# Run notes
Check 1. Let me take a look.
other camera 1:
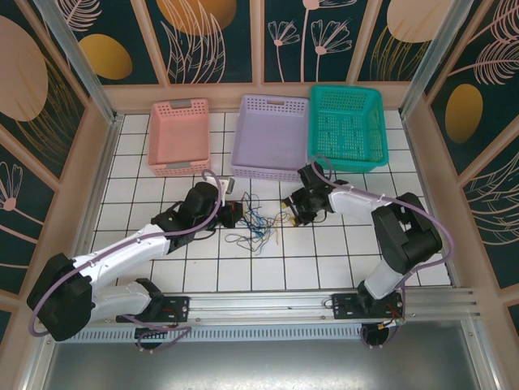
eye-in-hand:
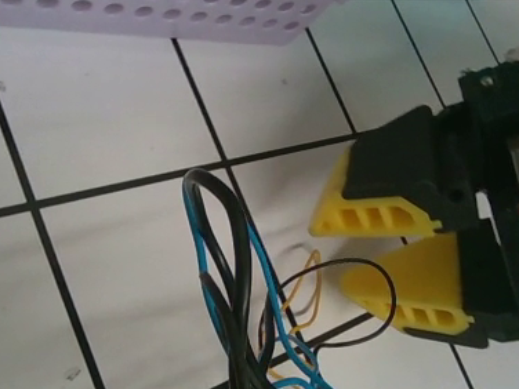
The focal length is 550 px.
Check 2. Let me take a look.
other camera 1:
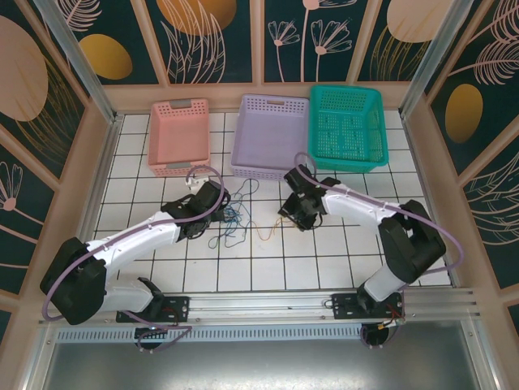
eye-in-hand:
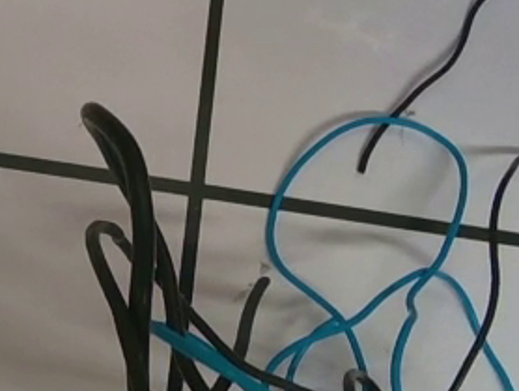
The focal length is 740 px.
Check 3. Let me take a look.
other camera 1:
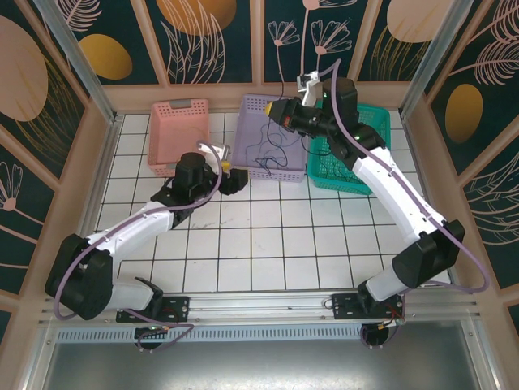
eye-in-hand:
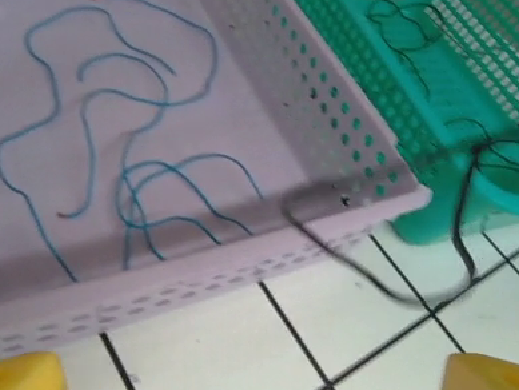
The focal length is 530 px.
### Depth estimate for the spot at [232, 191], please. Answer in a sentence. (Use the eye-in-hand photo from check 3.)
The z-distance from the camera to the spot at [232, 191] is 363 mm.

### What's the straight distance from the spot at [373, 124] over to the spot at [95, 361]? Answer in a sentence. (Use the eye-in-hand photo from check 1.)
A straight line from the spot at [373, 124] to the spot at [95, 361] would be 229 mm long.

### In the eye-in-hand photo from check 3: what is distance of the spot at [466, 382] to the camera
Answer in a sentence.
The distance from the camera to the spot at [466, 382] is 86 mm.

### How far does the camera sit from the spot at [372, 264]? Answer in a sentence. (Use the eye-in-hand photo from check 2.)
Seen from the camera, the spot at [372, 264] lies at a depth of 205 mm.

